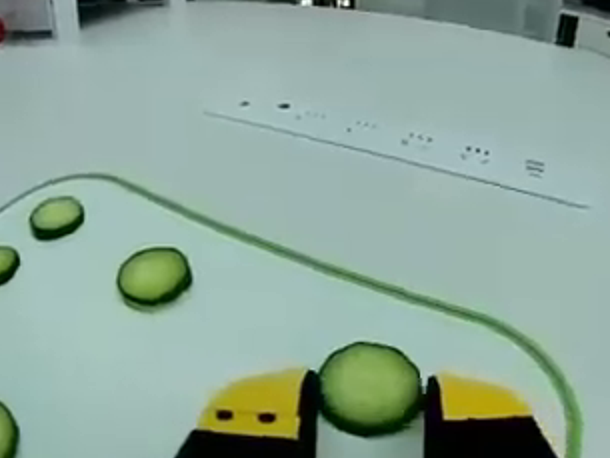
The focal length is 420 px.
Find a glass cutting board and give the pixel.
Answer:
[81,391]

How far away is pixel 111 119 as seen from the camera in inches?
12.62

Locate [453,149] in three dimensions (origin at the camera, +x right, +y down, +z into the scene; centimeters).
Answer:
(10.0, -5.4, 27.1)

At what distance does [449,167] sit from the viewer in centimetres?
25.1

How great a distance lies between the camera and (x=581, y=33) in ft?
5.160

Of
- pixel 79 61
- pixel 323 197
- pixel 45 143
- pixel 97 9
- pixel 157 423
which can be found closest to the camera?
pixel 157 423

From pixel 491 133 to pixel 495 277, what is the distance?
0.548ft

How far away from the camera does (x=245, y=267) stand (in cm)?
17.7

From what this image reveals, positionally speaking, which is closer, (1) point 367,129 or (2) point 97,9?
(1) point 367,129

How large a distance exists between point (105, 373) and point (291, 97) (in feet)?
0.930

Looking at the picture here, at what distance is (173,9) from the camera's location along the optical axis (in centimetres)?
88.1

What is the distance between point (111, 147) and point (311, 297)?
200 mm

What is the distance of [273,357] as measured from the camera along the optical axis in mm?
140

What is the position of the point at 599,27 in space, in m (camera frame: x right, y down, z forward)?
(1.411, -0.952, 1.501)

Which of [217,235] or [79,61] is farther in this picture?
[79,61]

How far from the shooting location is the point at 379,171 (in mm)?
248

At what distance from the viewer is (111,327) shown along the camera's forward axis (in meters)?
0.147

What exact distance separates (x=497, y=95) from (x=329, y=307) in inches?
12.57
